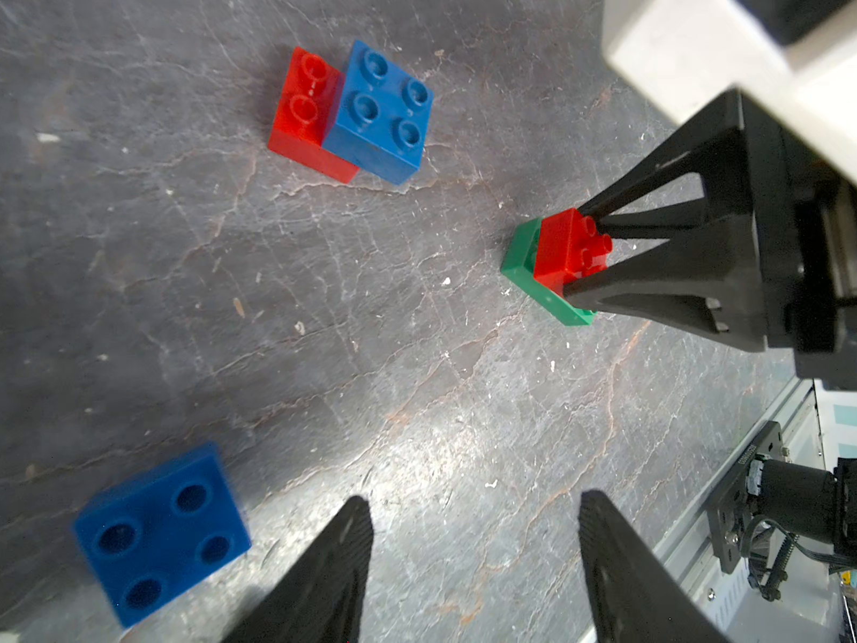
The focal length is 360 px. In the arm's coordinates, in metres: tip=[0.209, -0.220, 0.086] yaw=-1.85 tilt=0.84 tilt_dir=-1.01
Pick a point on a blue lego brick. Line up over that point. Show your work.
Blue lego brick: pixel (160, 530)
Where the gripper would land: (369, 456)
Gap right in the picture ≈ -0.066 m
Gap up in the picture ≈ -0.004 m
Picture right, in the arm's axes = (cos(yaw), sin(yaw)) = (cos(-1.85), sin(-1.85)) = (-0.276, -0.961)
Picture up, in the arm's axes = (-sin(yaw), cos(yaw)) = (0.961, -0.276)
Move = gap right × picture right + gap up × picture up = -0.066 × (-0.276, -0.961) + (-0.004) × (0.961, -0.276) = (0.014, 0.065) m
Target = tip + move = (0.209, -0.220) + (0.014, 0.065) = (0.223, -0.155) m
Length of the move = √(0.014² + 0.065²) = 0.066 m
Lined up already (within 0.02 m)? 0.066 ≥ 0.02, so no
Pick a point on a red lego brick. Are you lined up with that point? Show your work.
Red lego brick: pixel (314, 79)
Where the gripper would land: (369, 456)
Gap right in the picture ≈ -0.035 m
Gap up in the picture ≈ 0.132 m
Picture right, in the arm's axes = (cos(yaw), sin(yaw)) = (cos(-1.85), sin(-1.85)) = (-0.276, -0.961)
Picture up, in the arm's axes = (-sin(yaw), cos(yaw)) = (0.961, -0.276)
Move = gap right × picture right + gap up × picture up = -0.035 × (-0.276, -0.961) + 0.132 × (0.961, -0.276) = (0.137, -0.003) m
Target = tip + move = (0.209, -0.220) + (0.137, -0.003) = (0.346, -0.223) m
Length of the move = √(0.137² + (-0.003)²) = 0.137 m
Lined up (within 0.02 m)? 0.137 ≥ 0.02, so no
